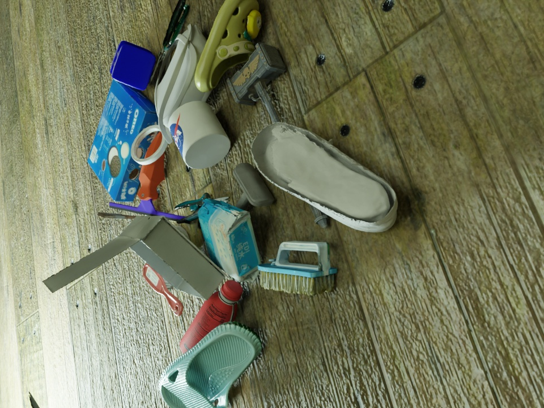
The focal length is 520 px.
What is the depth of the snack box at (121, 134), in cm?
125.0
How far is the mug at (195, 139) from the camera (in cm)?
98.2
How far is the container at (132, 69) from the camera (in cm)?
115.3
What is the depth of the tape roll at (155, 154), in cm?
111.3
